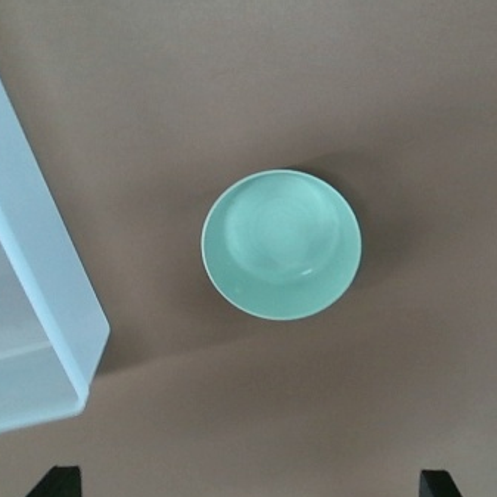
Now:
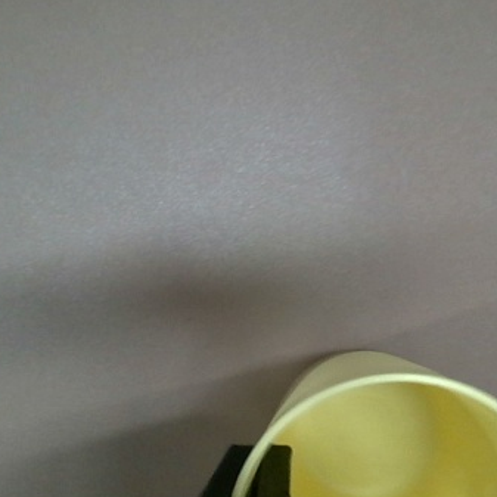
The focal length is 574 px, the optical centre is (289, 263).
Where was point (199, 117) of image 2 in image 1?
out of view
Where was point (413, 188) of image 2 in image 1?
out of view
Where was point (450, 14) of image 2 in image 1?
out of view
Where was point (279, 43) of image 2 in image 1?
out of view
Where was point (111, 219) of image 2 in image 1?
out of view
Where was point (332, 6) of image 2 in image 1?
out of view
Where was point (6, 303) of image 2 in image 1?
out of view
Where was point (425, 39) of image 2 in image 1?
out of view
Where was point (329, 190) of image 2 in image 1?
out of view
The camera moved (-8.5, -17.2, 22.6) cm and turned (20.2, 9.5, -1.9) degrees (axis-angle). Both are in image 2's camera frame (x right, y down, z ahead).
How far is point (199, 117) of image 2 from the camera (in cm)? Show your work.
Same point in image 1: out of view, so can't triangulate
Depth by eye ≈ 19.8 cm
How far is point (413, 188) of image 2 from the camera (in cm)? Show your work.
Same point in image 1: out of view, so can't triangulate
Depth by eye ≈ 21.2 cm
